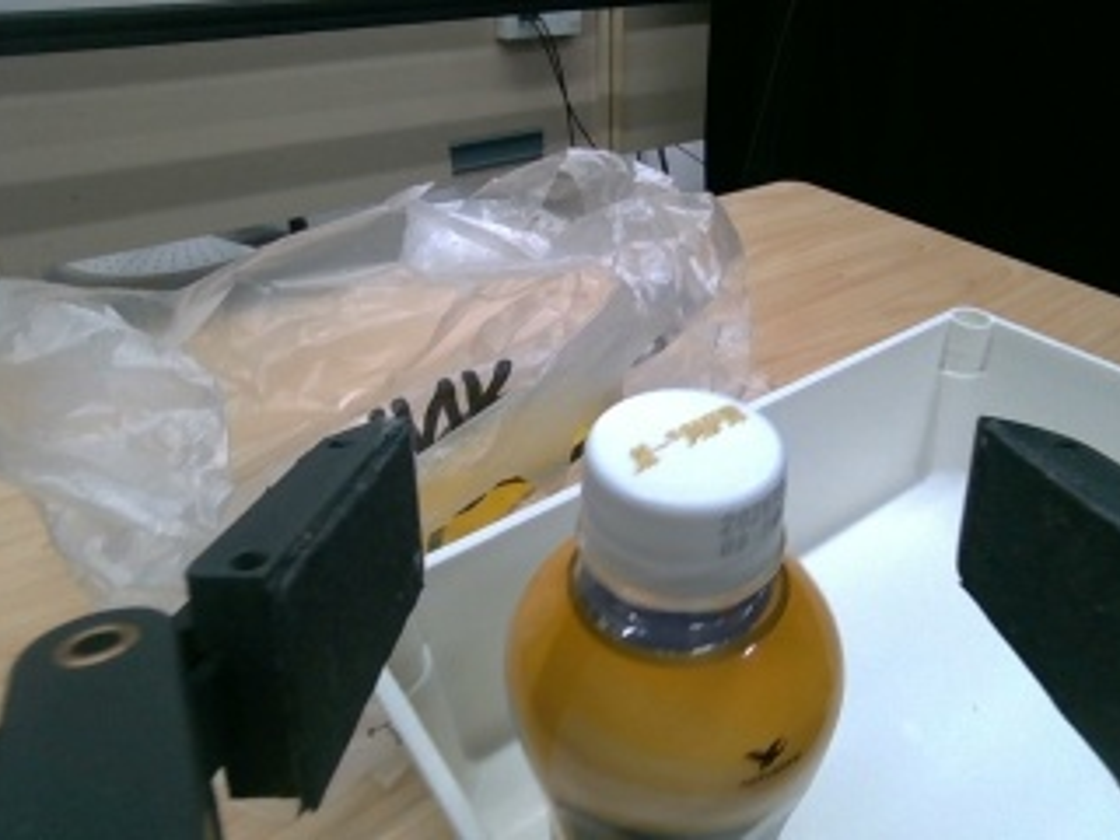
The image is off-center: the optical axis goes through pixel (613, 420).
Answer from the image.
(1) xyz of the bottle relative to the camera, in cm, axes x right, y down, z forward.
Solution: (0.8, 3.6, 11.4)
